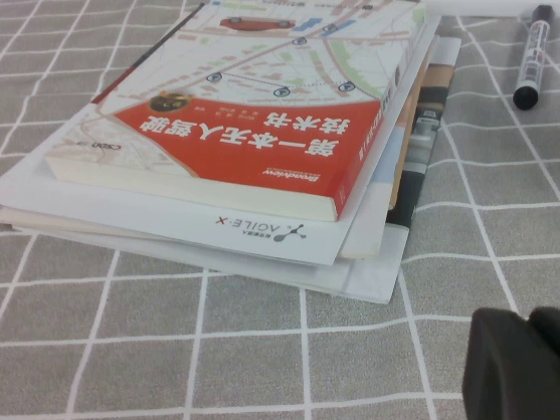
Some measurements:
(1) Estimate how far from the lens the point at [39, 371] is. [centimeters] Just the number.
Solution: 27.3
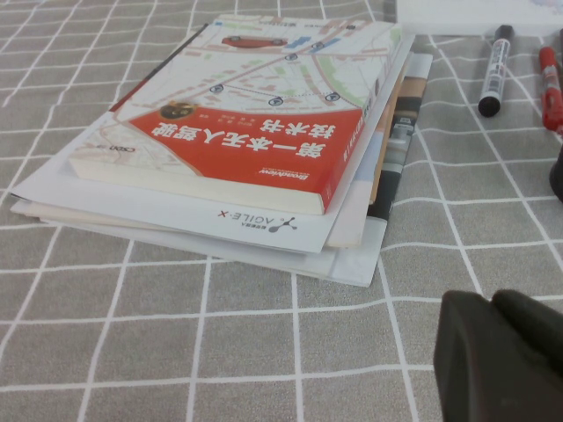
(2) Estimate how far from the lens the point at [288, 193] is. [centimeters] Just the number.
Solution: 30.6
